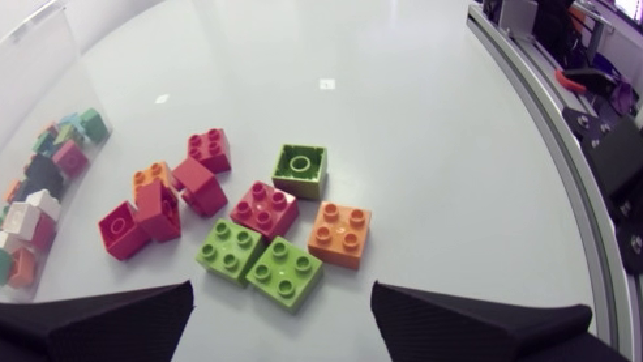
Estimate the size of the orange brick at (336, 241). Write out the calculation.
Physical size ~ 3.5 cm
Opposite edges: (332, 263), (345, 206)
Size in the image = sqrt((345 - 332)**2 + (263 - 206)**2) = 58 px
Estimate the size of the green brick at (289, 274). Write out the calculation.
Physical size ~ 3.3 cm
Opposite edges: (261, 256), (310, 289)
Size in the image = sqrt((310 - 261)**2 + (289 - 256)**2) = 59 px
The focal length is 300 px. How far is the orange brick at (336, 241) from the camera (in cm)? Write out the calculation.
Distance = focal length * physical size / size in the image = 300 * 3.5 / 58 = 18.1 cm
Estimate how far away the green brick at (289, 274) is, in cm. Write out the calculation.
Distance = focal length * physical size / size in the image = 300 * 3.3 / 59 = 16.8 cm
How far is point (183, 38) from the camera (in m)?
0.431
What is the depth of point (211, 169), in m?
0.228
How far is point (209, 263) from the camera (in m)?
0.170
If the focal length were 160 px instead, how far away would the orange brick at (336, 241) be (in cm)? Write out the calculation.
Distance = focal length * physical size / size in the image = 160 * 3.5 / 58 = 9.7 cm
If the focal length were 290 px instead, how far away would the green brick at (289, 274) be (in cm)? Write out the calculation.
Distance = focal length * physical size / size in the image = 290 * 3.3 / 59 = 16.2 cm
